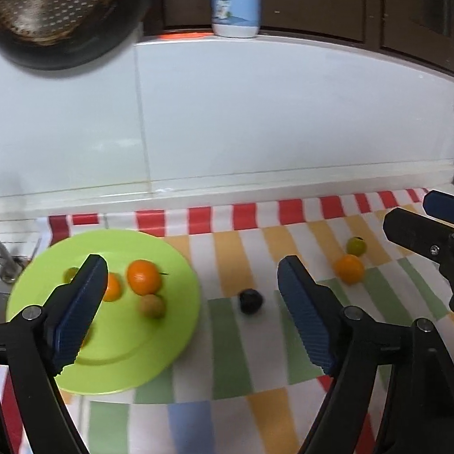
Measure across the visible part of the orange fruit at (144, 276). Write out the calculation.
True span ~ 3.5 cm
Opposite edges: (127, 280), (160, 274)
Apparent span = sqrt((160 - 127)**2 + (280 - 274)**2) = 34 px
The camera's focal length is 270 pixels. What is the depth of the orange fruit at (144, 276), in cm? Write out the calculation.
Depth = focal length * true span / apparent span = 270 * 3.5 / 34 = 27.8 cm
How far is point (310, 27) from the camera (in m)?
0.340
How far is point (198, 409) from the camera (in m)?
0.175
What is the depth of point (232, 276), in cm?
30.8
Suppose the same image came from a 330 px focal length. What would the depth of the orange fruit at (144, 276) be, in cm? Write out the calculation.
Depth = focal length * true span / apparent span = 330 * 3.5 / 34 = 34.0 cm
